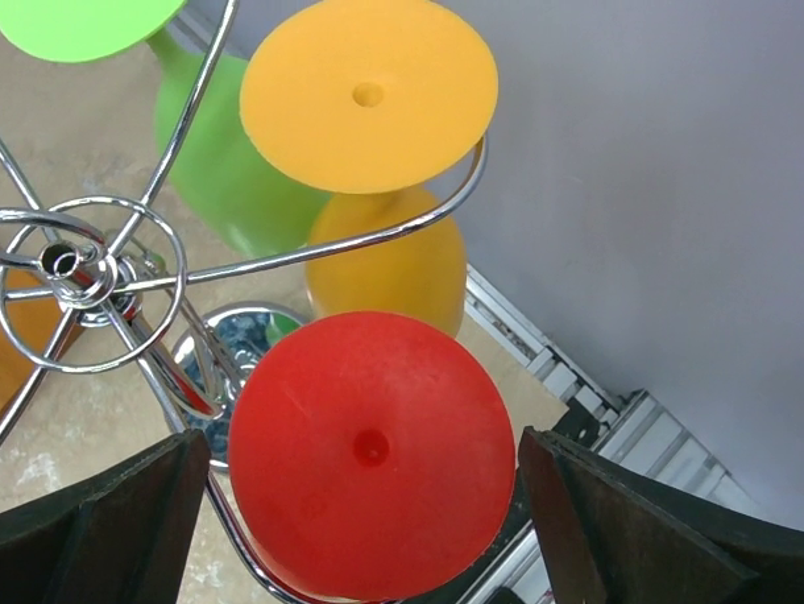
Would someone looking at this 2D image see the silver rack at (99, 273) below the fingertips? No.
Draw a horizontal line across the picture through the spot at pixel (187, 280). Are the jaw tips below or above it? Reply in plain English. The jaw tips appear below the spot at pixel (187, 280) in the picture.
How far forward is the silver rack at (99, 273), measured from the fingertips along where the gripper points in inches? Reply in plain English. 1.5 inches ahead.
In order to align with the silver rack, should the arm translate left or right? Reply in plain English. That's left.
